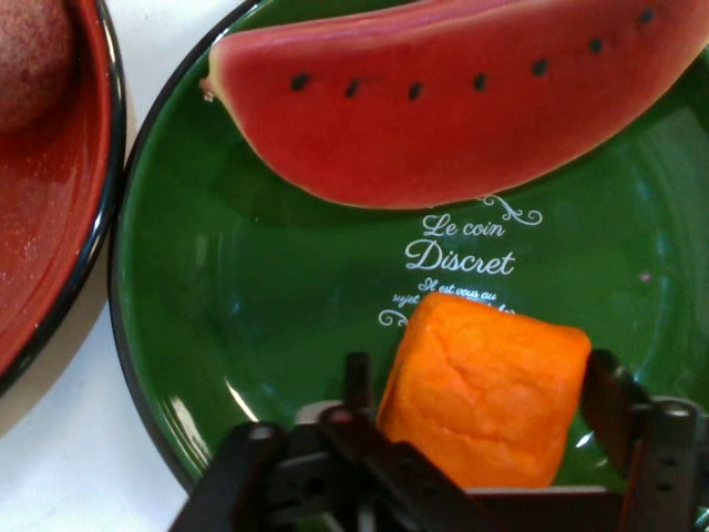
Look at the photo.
I want to know how far the green plate at (x=223, y=300) is from the camera. Measure in inches. Format: JSON
=> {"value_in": 9.6}
Report the depth value at the orange chunk at (x=482, y=388). Measure in inches. Format: JSON
=> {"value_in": 7.1}
Range to the slice at (x=443, y=123), in inches? Format: JSON
=> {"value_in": 8.1}
Distance of the spot at pixel (x=634, y=279) from camera < 6 in? Format: JSON
=> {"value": false}
Looking at this photo, what's the depth of the spot at pixel (x=684, y=287), in inches? Format: JSON
=> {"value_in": 9.4}
Does the spot at pixel (x=617, y=397) fall at a range of less than 3 in from the camera? Format: JSON
=> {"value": false}
How far is the slice at (x=443, y=123) to the green plate at (x=223, y=300), in inches? Format: JSON
=> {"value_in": 4.0}
